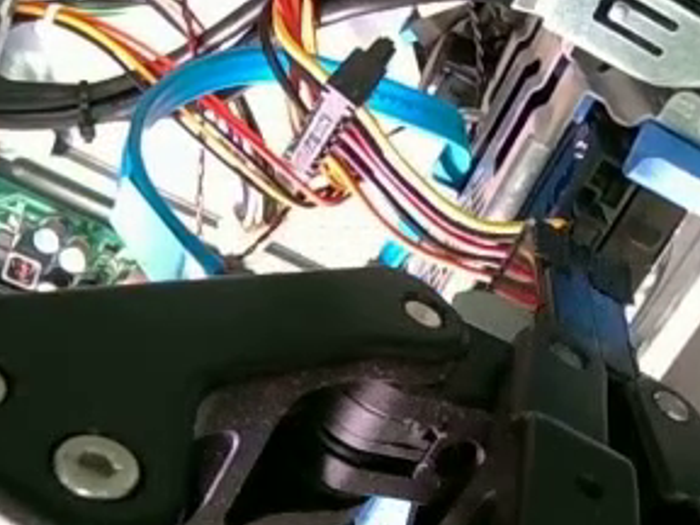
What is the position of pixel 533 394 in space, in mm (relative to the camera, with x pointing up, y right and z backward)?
(-15, 21, -109)

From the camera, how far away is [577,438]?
0.096 m

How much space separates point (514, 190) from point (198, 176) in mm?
175

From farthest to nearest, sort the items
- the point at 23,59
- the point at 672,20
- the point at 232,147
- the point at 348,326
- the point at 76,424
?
1. the point at 23,59
2. the point at 232,147
3. the point at 672,20
4. the point at 348,326
5. the point at 76,424

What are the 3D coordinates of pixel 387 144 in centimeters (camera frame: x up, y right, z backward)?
(1.9, 0.7, -16.2)

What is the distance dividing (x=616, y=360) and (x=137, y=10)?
215 mm

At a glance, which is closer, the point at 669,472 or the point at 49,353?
the point at 49,353

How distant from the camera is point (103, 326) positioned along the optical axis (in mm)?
87

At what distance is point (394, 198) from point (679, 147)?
0.160 ft

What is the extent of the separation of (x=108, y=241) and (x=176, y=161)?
0.035 metres

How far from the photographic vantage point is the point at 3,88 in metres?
0.260

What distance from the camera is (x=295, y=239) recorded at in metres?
0.336

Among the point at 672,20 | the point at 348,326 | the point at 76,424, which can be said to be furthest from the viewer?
the point at 672,20

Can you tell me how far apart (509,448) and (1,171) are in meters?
0.280

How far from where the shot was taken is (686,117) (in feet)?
0.503

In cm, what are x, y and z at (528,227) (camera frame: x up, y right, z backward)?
(0.6, 3.1, -16.3)

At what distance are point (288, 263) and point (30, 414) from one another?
0.266 m

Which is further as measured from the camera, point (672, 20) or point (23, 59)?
point (23, 59)

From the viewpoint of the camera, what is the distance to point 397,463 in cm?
11.2

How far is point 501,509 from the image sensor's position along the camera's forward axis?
0.086 metres

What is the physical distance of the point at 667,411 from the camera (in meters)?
0.121

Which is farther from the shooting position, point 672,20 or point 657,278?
point 657,278

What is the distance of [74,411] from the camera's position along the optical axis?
0.077 metres
